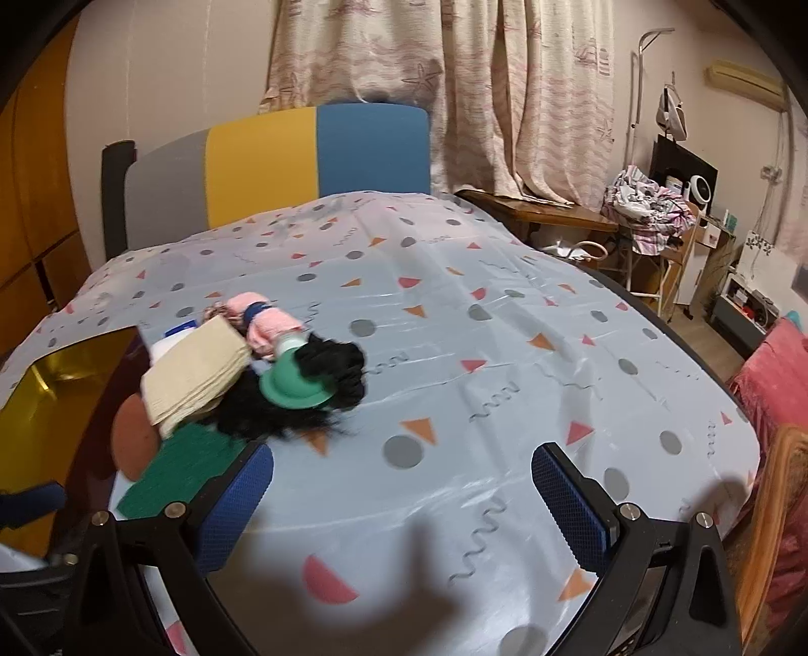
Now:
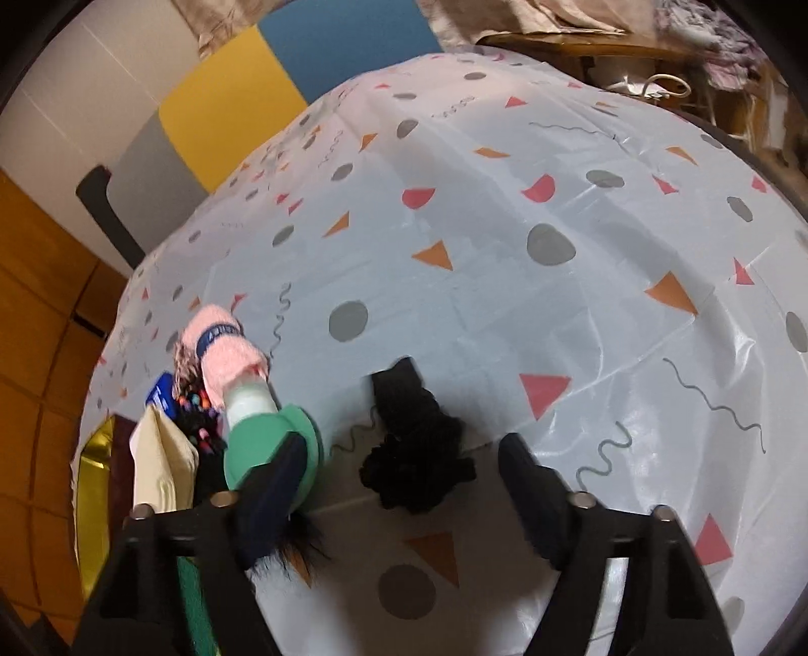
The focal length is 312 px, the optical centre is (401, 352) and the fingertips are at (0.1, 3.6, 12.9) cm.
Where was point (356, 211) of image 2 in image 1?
[366, 279]
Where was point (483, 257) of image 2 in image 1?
[444, 315]
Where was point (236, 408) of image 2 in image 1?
[293, 341]
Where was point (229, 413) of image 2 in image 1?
[280, 345]
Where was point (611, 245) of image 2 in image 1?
[511, 322]
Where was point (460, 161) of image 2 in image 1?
[438, 269]
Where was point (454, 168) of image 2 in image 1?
[434, 272]
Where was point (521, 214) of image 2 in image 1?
[467, 301]
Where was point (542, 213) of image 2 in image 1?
[477, 303]
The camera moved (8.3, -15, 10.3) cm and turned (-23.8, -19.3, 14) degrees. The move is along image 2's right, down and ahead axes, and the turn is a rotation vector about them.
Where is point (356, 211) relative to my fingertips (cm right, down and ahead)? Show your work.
In image 1: (366, 279)
Lens distortion: too large to triangulate
Estimated depth ≈ 26.5 cm
Right of the camera ≈ -4.2 cm
Down from the camera ≈ -13.1 cm
From the fingertips = (right, down, depth) - fingertips = (-4.2, -13.1, 26.5) - (0.1, 3.6, 12.9) = (-4.3, -16.7, 13.6) cm
Is that point where the fingertips would close? no
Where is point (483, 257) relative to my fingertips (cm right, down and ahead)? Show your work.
In image 1: (444, 315)
Lens distortion: small
Corrected for the turn = (444, 315) rotated by (23.8, 19.3, -14) degrees = (547, 125)
Disparity in y = 125 - 257 = -132 px
Pixels from centre = 125 - 352 = -227 px
Depth = (focal length * move down - pixels from centre * move ahead) / disparity = (312 * (-15) - (-227) * 10.3) / (-132) = (-4680 - (-2338.1)) / (-132) = -2341.9 / (-132) = 17.7 cm
Right of the camera ≈ 4.9 cm
Down from the camera ≈ -5.7 cm
From the fingertips = (right, down, depth) - fingertips = (4.9, -5.7, 17.7) - (0.1, 3.6, 12.9) = (4.8, -9.3, 4.8) cm
Is that point where the fingertips would close? no
